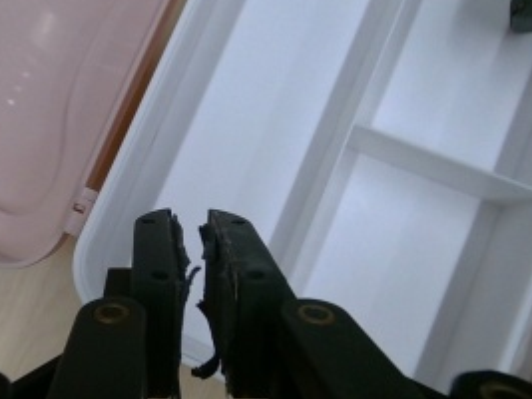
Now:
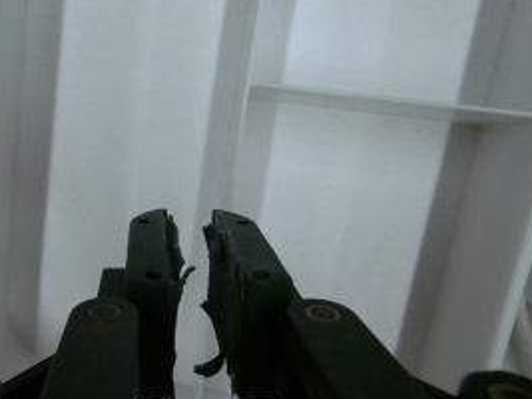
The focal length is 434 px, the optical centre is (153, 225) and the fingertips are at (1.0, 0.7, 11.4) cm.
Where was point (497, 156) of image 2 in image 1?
[514, 224]
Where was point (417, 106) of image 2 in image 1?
[463, 169]
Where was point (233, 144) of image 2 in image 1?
[324, 168]
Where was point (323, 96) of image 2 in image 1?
[398, 148]
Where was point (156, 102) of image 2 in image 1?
[273, 124]
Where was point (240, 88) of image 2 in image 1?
[341, 123]
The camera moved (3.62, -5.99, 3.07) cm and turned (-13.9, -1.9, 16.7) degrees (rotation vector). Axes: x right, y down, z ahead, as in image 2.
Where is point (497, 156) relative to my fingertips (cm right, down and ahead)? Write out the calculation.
In image 1: (514, 224)
Lens distortion: small
Without the rotation = (514, 224) rotated by (13.9, 1.9, -16.7) degrees = (530, -2)
Disparity in y = -2 - 156 = -158 px
Pixels from centre = -2 - 225 = -227 px
Depth = (focal length × move down - pixels from centre × move ahead) / disparity = (434 × (-5.99) - (-227) × 3.07) / (-158) = (-2599.66 - (-696.89)) / (-158) = -1902.77 / (-158) = 12.0 cm
Right of the camera = (x - centre x) × depth / focal length = (497 - 153) × 12.0 / 434 = 9.5 cm
Down from the camera = (y - centre y) × depth / focal length = (156 - 225) × 12.0 / 434 = -1.9 cm
From the fingertips = (right, down, depth) - fingertips = (9.5, -1.9, 12.0) - (1.0, 0.7, 11.4) = (8.5, -2.6, 0.6) cm
If I closed now, would that point be between the fingertips? no
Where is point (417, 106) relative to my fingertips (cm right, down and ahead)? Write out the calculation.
In image 1: (463, 169)
Lens distortion: small
Without the rotation = (463, 169) rotated by (13.9, 1.9, -16.7) degrees = (466, -48)
Disparity in y = -48 - 106 = -154 px
Pixels from centre = -48 - 225 = -273 px
Depth = (focal length × move down - pixels from centre × move ahead) / disparity = (434 × (-5.99) - (-273) × 3.07) / (-154) = (-2599.66 - (-838.11)) / (-154) = -1761.55 / (-154) = 11.4 cm
Right of the camera = (x - centre x) × depth / focal length = (417 - 153) × 11.4 / 434 = 6.9 cm
Down from the camera = (y - centre y) × depth / focal length = (106 - 225) × 11.4 / 434 = -3.1 cm
From the fingertips = (right, down, depth) - fingertips = (6.9, -3.1, 11.4) - (1.0, 0.7, 11.4) = (5.9, -3.8, 0.0) cm
If I closed now, would that point be between the fingertips? no
